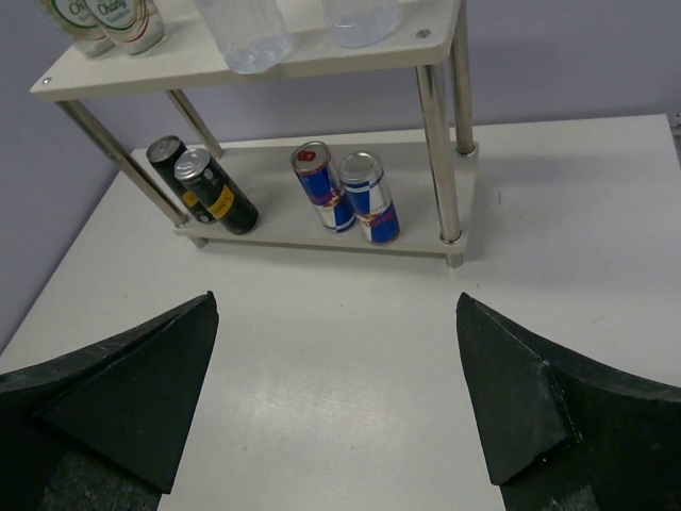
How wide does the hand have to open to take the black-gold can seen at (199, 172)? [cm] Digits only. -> 5.3
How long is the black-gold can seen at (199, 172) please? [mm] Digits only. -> 149
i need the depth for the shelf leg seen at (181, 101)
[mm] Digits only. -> 696
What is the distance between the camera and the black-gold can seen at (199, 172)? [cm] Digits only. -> 55.9
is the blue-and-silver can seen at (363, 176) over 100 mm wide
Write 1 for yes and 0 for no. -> 0
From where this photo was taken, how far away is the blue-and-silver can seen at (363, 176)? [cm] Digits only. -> 47.6
